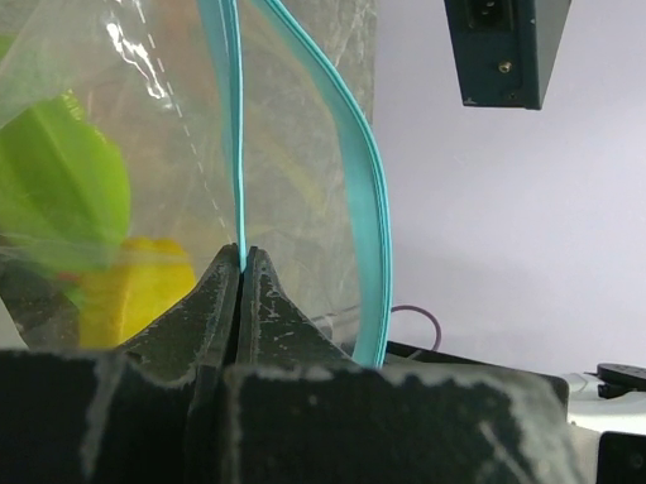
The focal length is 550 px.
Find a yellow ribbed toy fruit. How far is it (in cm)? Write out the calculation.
Pixel: (128, 293)
Edge pixels: (80, 326), (181, 248)
Apparent span = √((181 - 80)² + (326 - 248)²) = 128 px
Actual span ≈ 5.7 cm
Distance = focal length · actual span / apparent span = 550 · 5.7 / 128 = 24.5 cm
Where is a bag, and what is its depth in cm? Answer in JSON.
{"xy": [1, 182], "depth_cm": 20.2}
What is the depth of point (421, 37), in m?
0.90
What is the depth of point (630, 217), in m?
0.73
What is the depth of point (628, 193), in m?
0.74
